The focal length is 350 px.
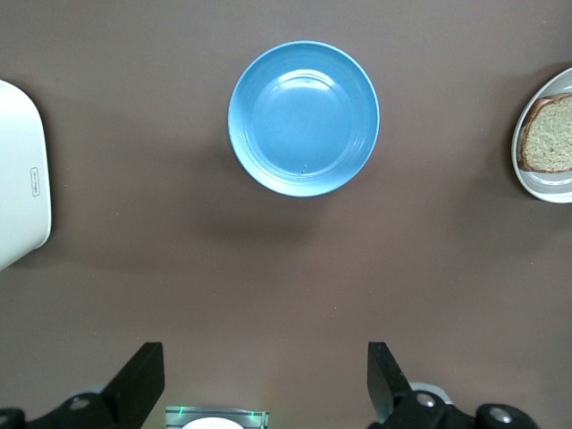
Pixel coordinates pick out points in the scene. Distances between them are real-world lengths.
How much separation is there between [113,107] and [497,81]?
52.4cm

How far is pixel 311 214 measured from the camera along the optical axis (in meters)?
0.528

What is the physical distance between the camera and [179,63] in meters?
0.443

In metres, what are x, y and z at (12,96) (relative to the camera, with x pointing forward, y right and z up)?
(0.407, -0.328, 0.144)

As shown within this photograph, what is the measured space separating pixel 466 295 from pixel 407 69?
39.1 centimetres

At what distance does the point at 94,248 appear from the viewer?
1.725ft

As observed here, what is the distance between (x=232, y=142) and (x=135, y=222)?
7.75 inches

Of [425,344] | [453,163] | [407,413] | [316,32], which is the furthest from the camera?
[425,344]

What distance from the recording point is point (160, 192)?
1.647 ft

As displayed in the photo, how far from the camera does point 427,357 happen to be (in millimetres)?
645

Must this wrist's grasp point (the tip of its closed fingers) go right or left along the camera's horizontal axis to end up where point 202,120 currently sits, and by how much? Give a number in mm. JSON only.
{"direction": "left", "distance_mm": 107}

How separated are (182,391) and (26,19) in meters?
0.617

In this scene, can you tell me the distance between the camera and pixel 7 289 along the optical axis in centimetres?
54.1

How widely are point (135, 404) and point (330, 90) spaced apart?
425 mm

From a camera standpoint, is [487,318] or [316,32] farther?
[487,318]

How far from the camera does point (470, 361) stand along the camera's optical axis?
656mm

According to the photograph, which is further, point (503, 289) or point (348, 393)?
point (348, 393)

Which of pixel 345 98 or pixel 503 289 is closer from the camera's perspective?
pixel 345 98

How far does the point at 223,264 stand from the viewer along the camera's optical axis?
1.804 feet

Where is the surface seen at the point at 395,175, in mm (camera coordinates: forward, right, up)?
(514, 158, 64)

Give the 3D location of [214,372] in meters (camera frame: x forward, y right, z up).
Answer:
(0.627, -0.135, -0.280)

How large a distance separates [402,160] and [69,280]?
0.546m

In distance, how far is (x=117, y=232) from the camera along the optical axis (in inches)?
20.44

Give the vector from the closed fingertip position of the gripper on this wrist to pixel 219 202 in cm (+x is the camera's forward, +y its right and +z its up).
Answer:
(34.8, -9.3, 8.6)

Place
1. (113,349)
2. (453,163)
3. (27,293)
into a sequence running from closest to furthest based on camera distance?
(453,163), (27,293), (113,349)

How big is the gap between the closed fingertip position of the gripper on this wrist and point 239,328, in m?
0.456

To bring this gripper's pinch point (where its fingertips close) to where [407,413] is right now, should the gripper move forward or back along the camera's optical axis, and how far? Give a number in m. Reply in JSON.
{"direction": "back", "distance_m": 0.066}
